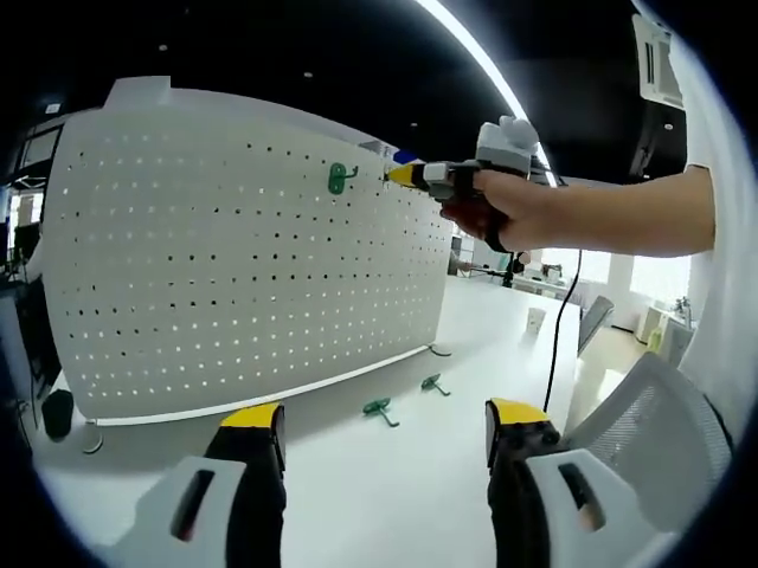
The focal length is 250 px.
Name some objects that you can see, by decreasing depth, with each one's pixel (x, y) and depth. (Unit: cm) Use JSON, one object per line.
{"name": "white cup", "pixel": [535, 316], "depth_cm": 75.9}
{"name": "green hook", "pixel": [431, 382], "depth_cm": 41.4}
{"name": "green hook", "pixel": [379, 406], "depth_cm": 33.1}
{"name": "green hook", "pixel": [338, 173], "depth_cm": 31.3}

